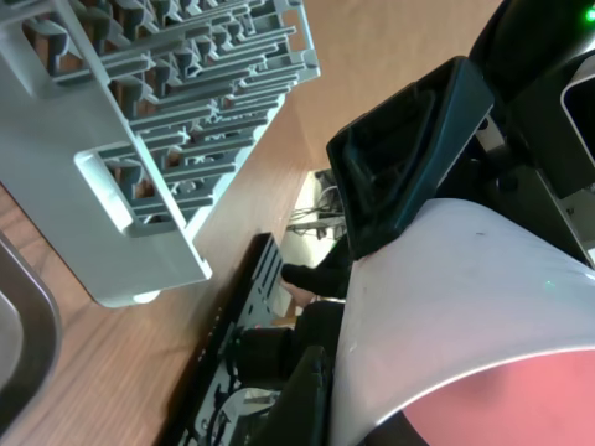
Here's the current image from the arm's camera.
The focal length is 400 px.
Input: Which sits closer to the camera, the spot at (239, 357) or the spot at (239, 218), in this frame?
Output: The spot at (239, 357).
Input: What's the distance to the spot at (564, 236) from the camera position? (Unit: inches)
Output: 6.0 in.
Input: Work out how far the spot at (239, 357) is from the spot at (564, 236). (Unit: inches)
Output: 14.4 in.
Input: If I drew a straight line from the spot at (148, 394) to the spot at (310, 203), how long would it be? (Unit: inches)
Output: 22.8 in.
